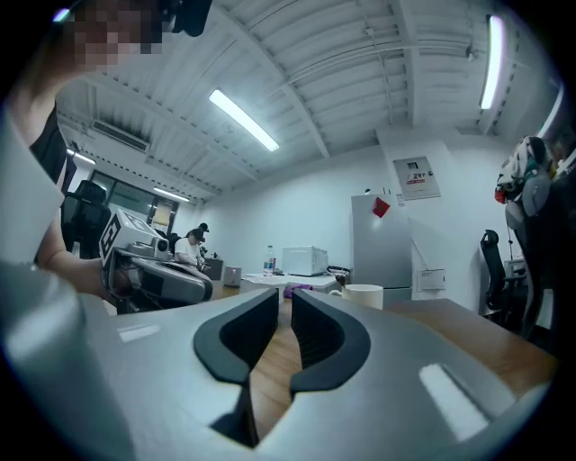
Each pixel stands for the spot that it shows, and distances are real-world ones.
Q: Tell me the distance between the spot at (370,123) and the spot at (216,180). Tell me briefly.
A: Somewhere around 3.78 metres.
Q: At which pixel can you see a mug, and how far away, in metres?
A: (364,294), 0.20 metres
